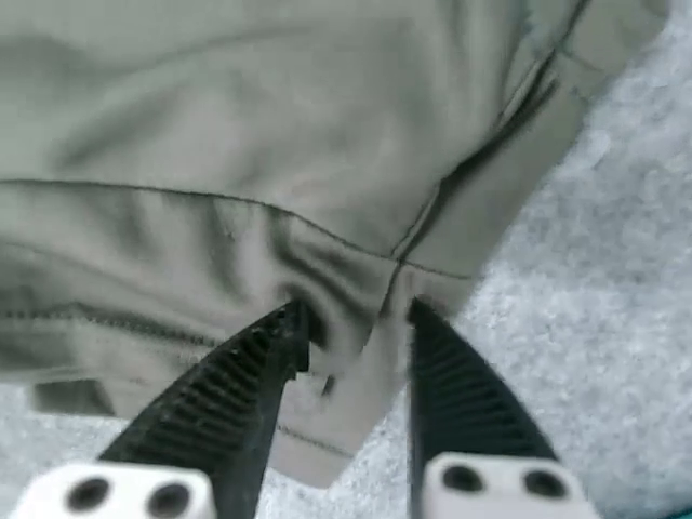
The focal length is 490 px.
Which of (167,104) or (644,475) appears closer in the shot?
(167,104)

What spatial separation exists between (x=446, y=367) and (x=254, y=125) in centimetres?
6.8

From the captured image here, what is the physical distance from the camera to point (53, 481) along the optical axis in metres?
0.073

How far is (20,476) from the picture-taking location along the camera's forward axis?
19.2 cm

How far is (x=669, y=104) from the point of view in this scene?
113 millimetres

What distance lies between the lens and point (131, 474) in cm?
7.4

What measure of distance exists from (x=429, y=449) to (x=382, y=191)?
5.7 cm

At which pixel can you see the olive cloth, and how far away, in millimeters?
[269, 130], 110 millimeters

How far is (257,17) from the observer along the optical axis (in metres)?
0.103

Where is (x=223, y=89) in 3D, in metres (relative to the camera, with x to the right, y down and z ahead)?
(-0.026, -0.036, 0.107)

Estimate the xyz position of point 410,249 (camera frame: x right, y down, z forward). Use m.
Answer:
(0.018, -0.001, 0.124)

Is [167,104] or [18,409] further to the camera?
[18,409]

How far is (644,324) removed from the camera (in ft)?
0.481

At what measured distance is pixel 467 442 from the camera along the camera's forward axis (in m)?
0.085

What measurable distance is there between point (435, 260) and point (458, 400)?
0.041 m

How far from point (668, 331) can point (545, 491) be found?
99 mm

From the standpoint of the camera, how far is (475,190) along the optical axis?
0.118 m

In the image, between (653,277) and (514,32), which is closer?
(514,32)
